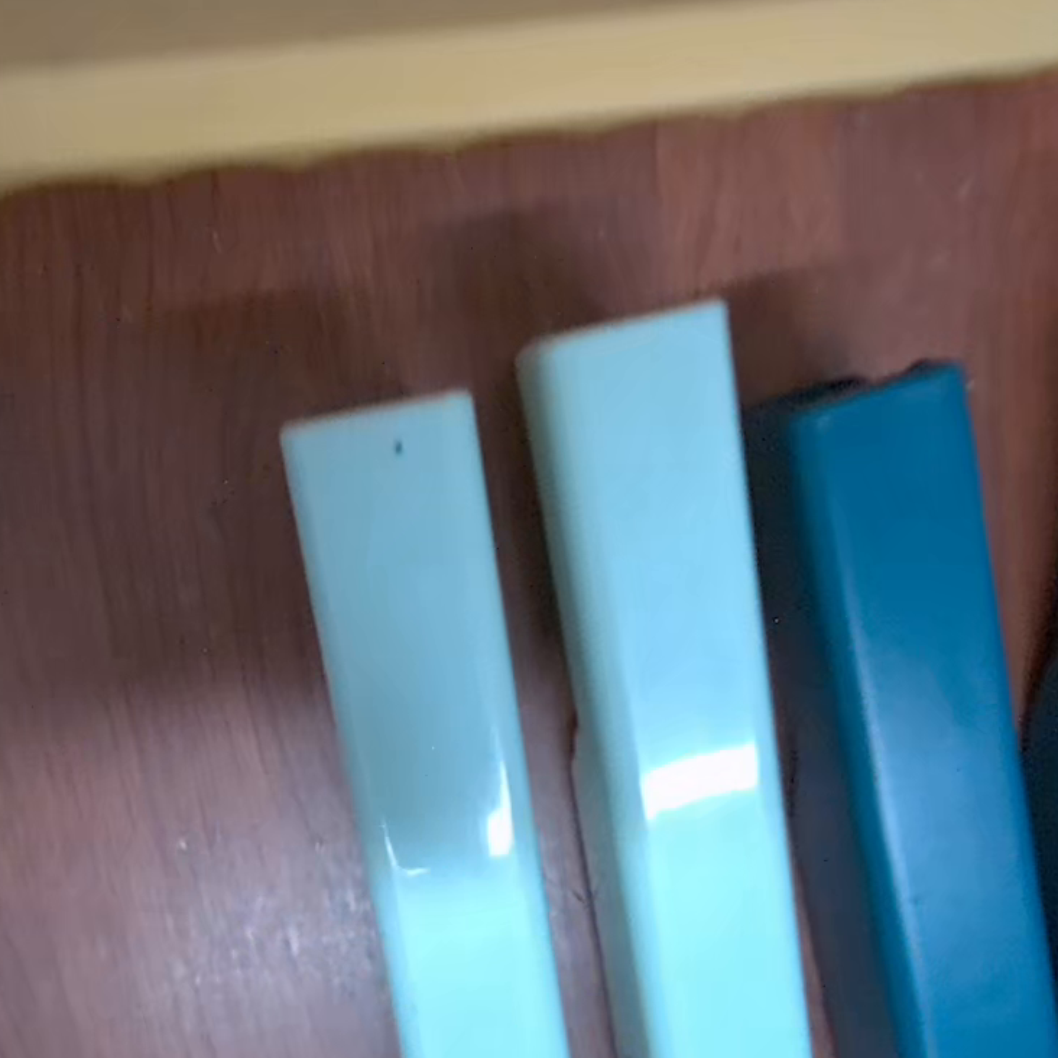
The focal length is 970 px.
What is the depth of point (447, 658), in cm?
13.9
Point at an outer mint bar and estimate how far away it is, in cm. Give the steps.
Location: (435, 828)
Endpoints: (364, 856), (534, 827)
Apparent span = sqrt((534 - 364)**2 + (856 - 827)**2) = 172 px
True span ~ 2.5 cm
Distance = focal length * true span / apparent span = 970 * 2.5 / 172 = 14.1 cm
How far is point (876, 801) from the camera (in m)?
0.149
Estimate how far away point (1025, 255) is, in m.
0.170
